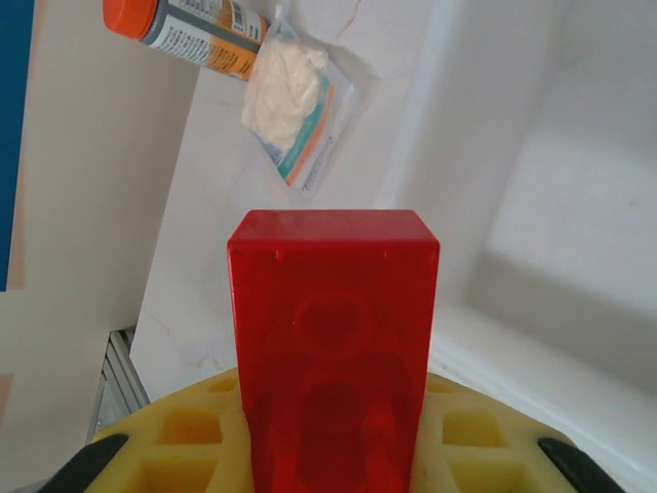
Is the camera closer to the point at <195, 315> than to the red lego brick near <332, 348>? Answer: No.
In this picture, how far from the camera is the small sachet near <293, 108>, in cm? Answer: Approximately 28.7 cm.
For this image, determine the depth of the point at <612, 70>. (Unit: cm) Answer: Approximately 15.6 cm.
